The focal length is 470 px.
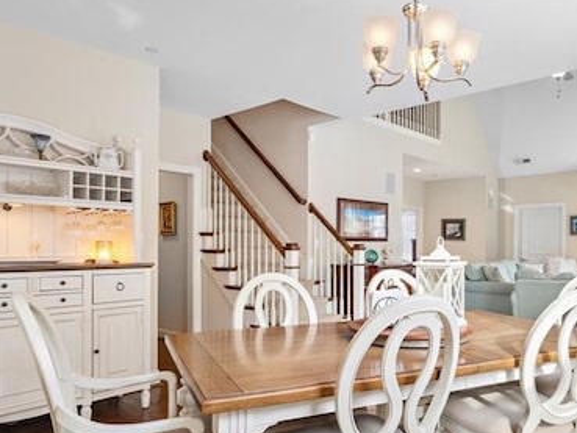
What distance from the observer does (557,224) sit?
882cm

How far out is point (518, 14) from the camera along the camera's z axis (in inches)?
109

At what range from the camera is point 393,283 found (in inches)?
114

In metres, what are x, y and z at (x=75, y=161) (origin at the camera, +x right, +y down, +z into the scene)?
(-1.47, -0.37, 3.66)

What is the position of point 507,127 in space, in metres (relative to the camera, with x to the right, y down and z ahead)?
(4.14, -1.69, 8.48)

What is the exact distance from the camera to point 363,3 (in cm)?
283

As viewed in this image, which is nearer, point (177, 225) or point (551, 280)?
point (551, 280)

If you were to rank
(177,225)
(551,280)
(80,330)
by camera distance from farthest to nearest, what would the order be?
1. (177,225)
2. (551,280)
3. (80,330)

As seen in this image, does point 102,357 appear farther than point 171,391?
Yes

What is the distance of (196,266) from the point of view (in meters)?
5.21

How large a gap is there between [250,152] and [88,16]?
11.2 ft

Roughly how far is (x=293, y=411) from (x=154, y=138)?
3147 mm

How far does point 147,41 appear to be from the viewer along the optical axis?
361 cm

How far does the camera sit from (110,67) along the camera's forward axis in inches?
153

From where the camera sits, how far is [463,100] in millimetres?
8100

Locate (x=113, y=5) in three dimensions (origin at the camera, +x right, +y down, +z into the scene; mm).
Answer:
(-1010, -1246, 3109)

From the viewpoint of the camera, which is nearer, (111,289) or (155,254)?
(111,289)

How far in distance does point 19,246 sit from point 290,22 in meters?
2.33

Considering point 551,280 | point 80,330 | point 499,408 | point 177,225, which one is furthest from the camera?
point 177,225

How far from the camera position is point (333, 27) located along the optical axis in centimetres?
317

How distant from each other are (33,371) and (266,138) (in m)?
4.13

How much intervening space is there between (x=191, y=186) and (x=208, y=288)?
1123 mm

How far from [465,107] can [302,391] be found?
794 centimetres
